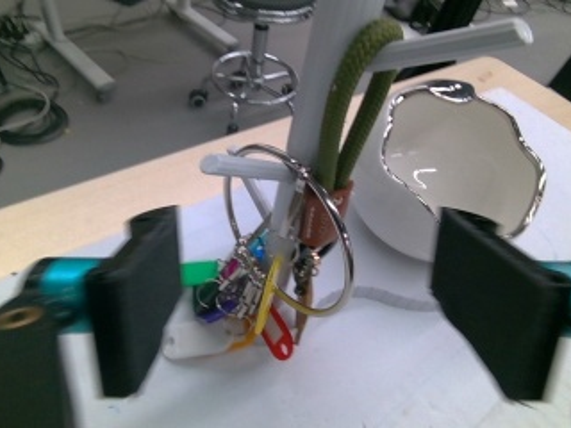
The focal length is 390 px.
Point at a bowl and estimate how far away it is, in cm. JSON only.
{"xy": [448, 156], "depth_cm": 31.3}
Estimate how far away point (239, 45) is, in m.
1.73
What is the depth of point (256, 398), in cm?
23.5
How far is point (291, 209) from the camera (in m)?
0.17
